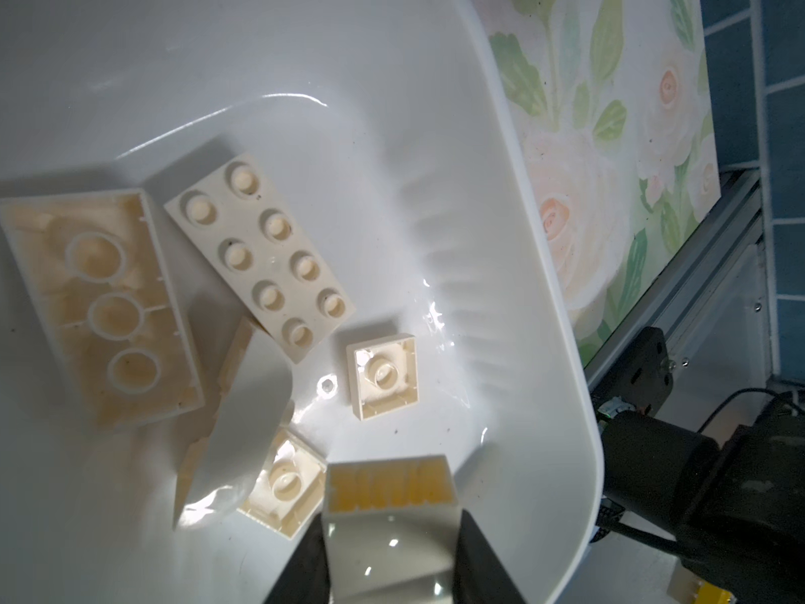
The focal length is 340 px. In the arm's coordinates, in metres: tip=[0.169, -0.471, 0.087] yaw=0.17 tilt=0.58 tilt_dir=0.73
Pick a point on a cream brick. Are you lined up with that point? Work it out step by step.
Cream brick: pixel (391, 483)
Going straight down, the gripper lands at: (389, 520)
Offset right in the image ≈ -0.005 m
Offset up in the image ≈ 0.018 m
Image right, in the arm's axes = (cos(yaw), sin(yaw)) = (cos(0.17), sin(0.17)) = (0.986, 0.169)
Image up, in the arm's axes = (-sin(yaw), cos(yaw)) = (-0.169, 0.986)
Move = offset right × image right + offset up × image up = -0.005 × (0.986, 0.169) + 0.018 × (-0.169, 0.986) = (-0.008, 0.017) m
Goal = tip + move = (0.169, -0.471) + (-0.008, 0.017) = (0.161, -0.454) m
Distance to move = √((-0.008)² + 0.017²) = 0.019 m
Lined up (within 0.02 m)? 0.019 < 0.02, so yes
